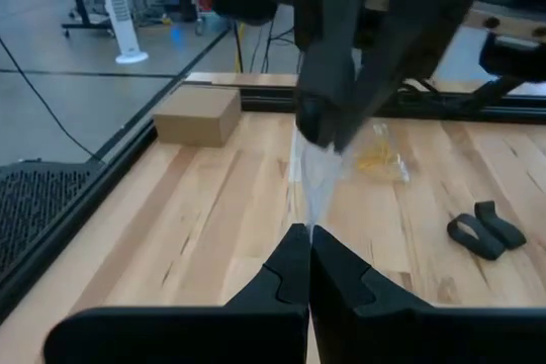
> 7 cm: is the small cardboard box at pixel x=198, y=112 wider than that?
yes
